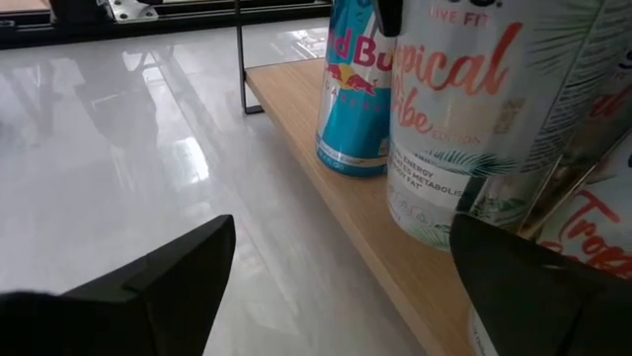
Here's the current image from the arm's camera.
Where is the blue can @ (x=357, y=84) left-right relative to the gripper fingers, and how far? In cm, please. right 1.0 centimeters
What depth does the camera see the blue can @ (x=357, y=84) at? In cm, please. around 15.3 centimeters
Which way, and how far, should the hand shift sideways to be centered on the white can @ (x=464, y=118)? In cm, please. right 3.1 centimeters
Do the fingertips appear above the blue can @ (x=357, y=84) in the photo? no
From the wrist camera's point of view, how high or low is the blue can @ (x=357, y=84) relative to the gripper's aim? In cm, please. up 4.3 centimeters
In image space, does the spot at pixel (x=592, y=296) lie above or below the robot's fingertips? below
